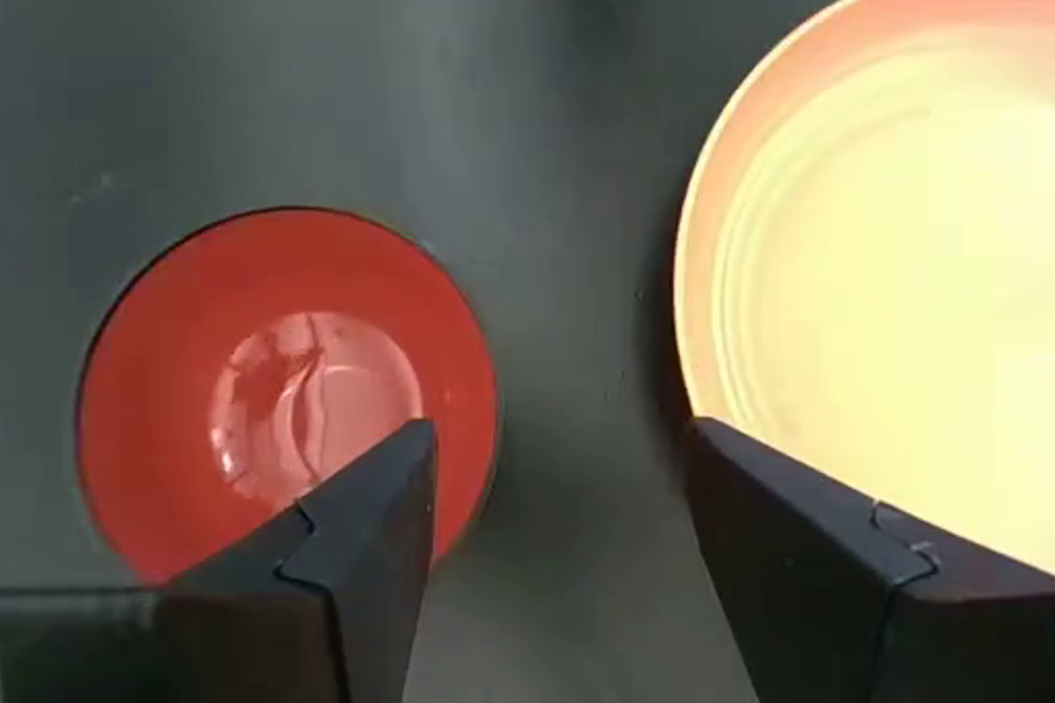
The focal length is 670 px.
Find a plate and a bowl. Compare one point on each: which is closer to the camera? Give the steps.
Plate: at (933, 268), depth ≈ 24.0 cm
Bowl: at (251, 413), depth ≈ 20.9 cm
Compare the depths: 20.9 < 24.0
Answer: bowl
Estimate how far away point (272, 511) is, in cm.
19.9
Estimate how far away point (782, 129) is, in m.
0.235
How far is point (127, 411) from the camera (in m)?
0.186
